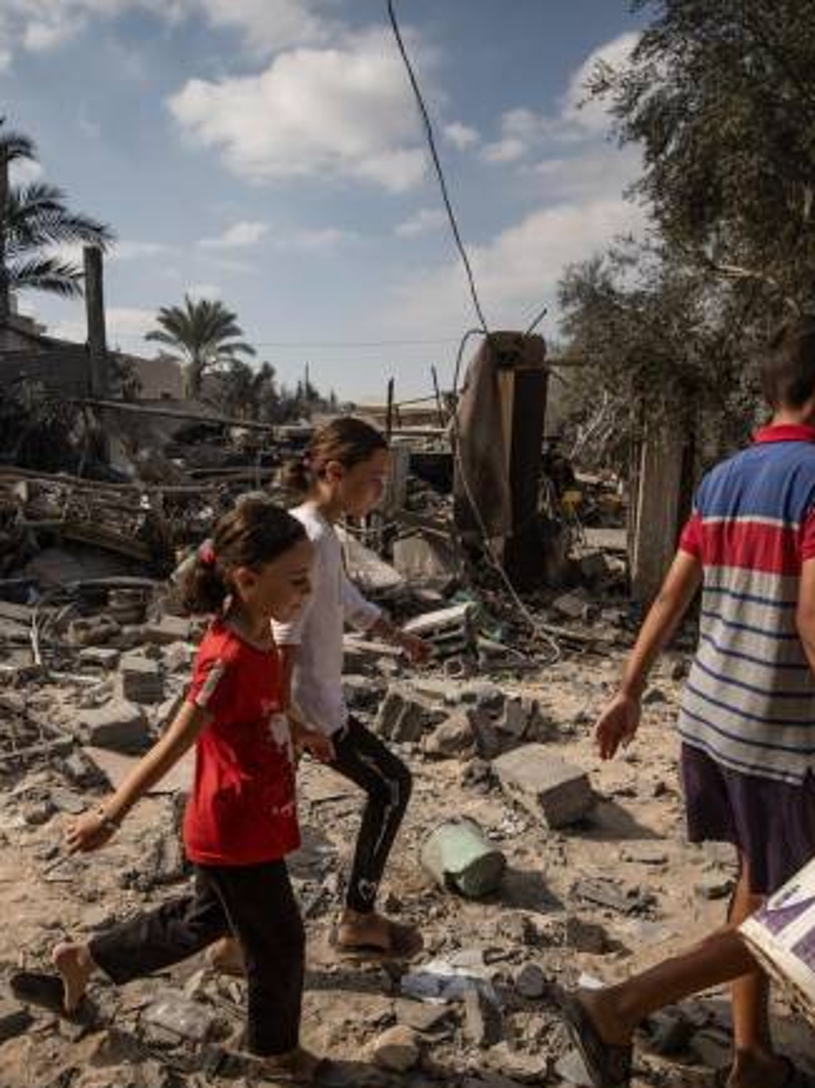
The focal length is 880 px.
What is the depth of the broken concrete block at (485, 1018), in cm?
262.2
